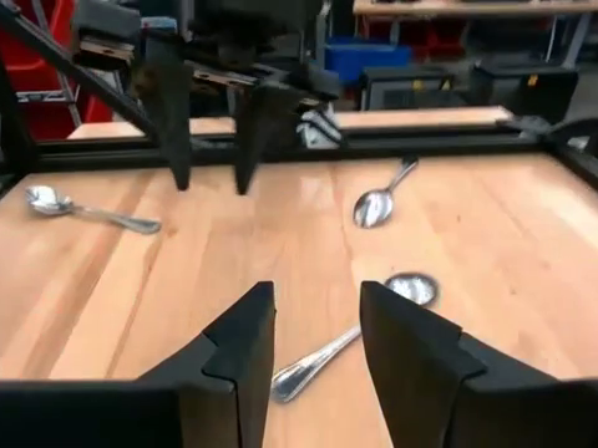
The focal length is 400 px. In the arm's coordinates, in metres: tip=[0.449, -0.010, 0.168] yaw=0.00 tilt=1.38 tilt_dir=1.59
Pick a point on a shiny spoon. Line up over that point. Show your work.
Shiny spoon: pixel (374, 203)
Spot straight below the gripper: below the picture
Gap right in the picture ≈ 0.081 m
Gap up in the picture ≈ 0.308 m
Picture right, in the arm's axes = (cos(yaw), sin(yaw)) = (cos(0.00), sin(0.00)) = (1.000, 0.000)
Picture up, in the arm's axes = (-sin(yaw), cos(yaw)) = (0.000, 1.000)
Move = gap right * picture right + gap up * picture up = 0.081 * (1.000, 0.000) + 0.308 * (0.000, 1.000) = (0.081, 0.308) m
Goal = tip + move = (0.449, -0.010) + (0.081, 0.308) = (0.530, 0.298) m
Distance to move = sqrt(0.081^2 + 0.308^2) = 0.318 m
Lined up to begin with (within 0.02 m)? 0.318 >= 0.02, so no
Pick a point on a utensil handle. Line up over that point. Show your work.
Utensil handle: pixel (294, 377)
Spot straight below the gripper: below the picture
Gap right in the picture ≈ -0.012 m
Gap up in the picture ≈ 0.098 m
Picture right, in the arm's axes = (cos(yaw), sin(yaw)) = (cos(0.00), sin(0.00)) = (1.000, 0.000)
Picture up, in the arm's axes = (-sin(yaw), cos(yaw)) = (0.000, 1.000)
Move = gap right * picture right + gap up * picture up = -0.012 * (1.000, 0.000) + 0.098 * (0.000, 1.000) = (-0.012, 0.098) m
Goal = tip + move = (0.449, -0.010) + (-0.012, 0.098) = (0.437, 0.088) m
Distance to move = sqrt((-0.012)^2 + 0.098^2) = 0.099 m
Lined up to begin with (within 0.02 m)? 0.099 >= 0.02, so no
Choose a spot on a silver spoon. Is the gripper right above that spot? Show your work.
Silver spoon: pixel (52, 204)
Spot straight below the gripper: below the picture
Gap right in the picture ≈ -0.284 m
Gap up in the picture ≈ 0.319 m
Picture right, in the arm's axes = (cos(yaw), sin(yaw)) = (cos(0.00), sin(0.00)) = (1.000, 0.000)
Picture up, in the arm's axes = (-sin(yaw), cos(yaw)) = (0.000, 1.000)
Move = gap right * picture right + gap up * picture up = -0.284 * (1.000, 0.000) + 0.319 * (0.000, 1.000) = (-0.284, 0.319) m
Goal = tip + move = (0.449, -0.010) + (-0.284, 0.319) = (0.165, 0.309) m
Distance to move = sqrt((-0.284)^2 + 0.319^2) = 0.427 m
Lined up (within 0.02 m)? 0.427 >= 0.02, so no
